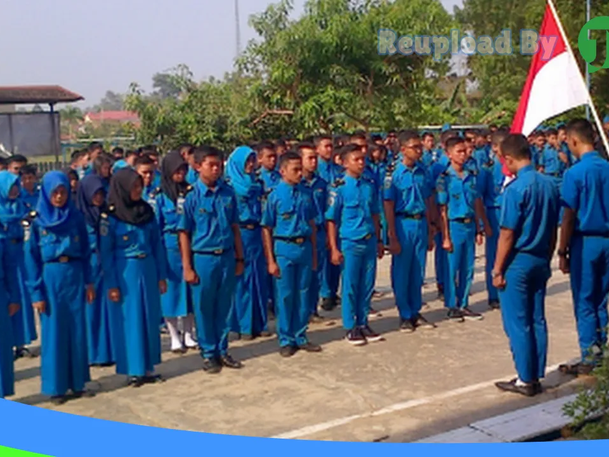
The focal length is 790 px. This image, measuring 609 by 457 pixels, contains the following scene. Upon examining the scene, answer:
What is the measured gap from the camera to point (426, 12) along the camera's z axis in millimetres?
6780

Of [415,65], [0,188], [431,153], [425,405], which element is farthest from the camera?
[431,153]

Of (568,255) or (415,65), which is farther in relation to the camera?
(415,65)

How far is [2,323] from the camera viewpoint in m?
4.84

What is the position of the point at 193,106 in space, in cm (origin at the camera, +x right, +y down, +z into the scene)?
(-124, -136, 888)

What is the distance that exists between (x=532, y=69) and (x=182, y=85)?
3197mm

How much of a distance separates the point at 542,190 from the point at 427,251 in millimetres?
1959

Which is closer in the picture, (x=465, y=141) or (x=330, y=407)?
(x=330, y=407)

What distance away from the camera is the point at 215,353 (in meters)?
5.57

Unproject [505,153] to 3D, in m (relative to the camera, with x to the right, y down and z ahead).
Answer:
(1.21, -0.45, 4.69)

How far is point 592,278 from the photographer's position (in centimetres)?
492

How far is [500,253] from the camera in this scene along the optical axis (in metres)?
4.67

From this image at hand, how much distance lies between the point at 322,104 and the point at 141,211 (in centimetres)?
413

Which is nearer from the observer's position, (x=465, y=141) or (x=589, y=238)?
(x=589, y=238)

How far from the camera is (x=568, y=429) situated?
13.1ft

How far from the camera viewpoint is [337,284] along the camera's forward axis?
7458mm

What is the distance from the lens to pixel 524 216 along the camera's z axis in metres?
4.60

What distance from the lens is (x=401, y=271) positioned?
20.6 feet

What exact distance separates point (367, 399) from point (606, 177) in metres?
2.02

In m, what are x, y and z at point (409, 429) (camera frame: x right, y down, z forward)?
(0.58, 1.11, 4.36)

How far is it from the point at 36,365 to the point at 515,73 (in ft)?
18.0

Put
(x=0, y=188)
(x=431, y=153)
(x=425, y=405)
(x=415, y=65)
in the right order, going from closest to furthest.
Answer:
(x=425, y=405) < (x=0, y=188) < (x=415, y=65) < (x=431, y=153)

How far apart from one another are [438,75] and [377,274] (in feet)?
7.39
